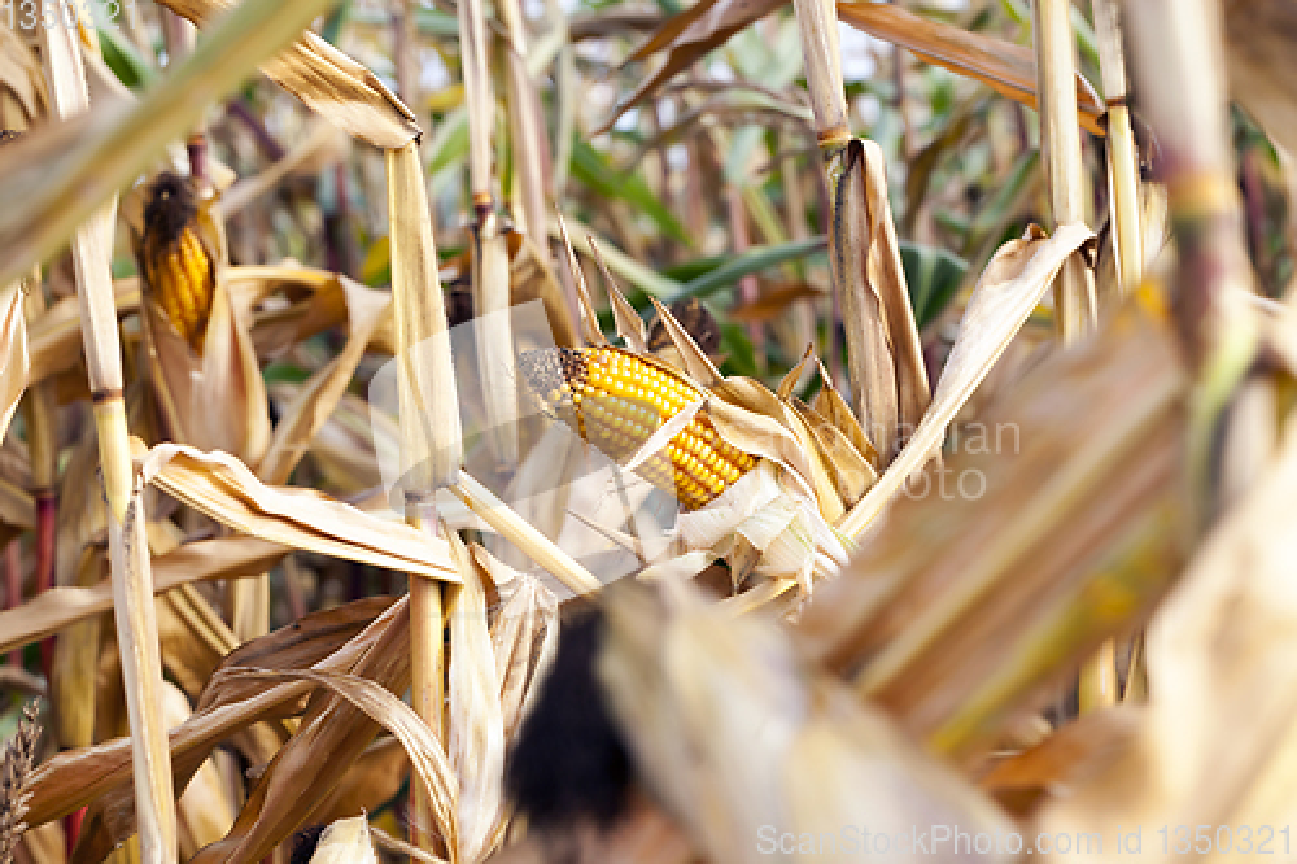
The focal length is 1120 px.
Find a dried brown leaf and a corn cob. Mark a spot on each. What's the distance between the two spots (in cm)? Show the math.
Dried brown leaf: pixel (289, 512), depth ≈ 62.4 cm
Corn cob: pixel (634, 416), depth ≈ 64.8 cm
Gap in the image plane ≈ 20.0 cm
Depth gap = 64.8 - 62.4 = 2.4 cm
Distance = √(gap in the image plane² + depth gap²) = √(20.0² + 2.4²) = 20.1 cm
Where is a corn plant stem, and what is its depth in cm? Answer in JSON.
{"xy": [120, 489], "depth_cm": 58.5}
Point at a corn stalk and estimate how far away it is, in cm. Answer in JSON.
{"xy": [424, 419], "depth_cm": 62.3}
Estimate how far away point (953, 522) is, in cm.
34.5
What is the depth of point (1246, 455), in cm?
31.4
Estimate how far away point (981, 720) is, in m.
0.335
